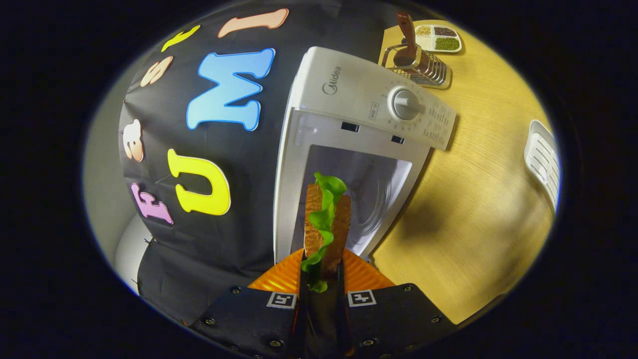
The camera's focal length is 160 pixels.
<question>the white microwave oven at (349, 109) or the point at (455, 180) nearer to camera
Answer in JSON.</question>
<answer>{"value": "white microwave oven at (349, 109)"}</answer>
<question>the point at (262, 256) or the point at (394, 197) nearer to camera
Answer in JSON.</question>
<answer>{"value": "point at (394, 197)"}</answer>
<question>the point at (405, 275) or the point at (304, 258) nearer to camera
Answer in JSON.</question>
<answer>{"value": "point at (304, 258)"}</answer>
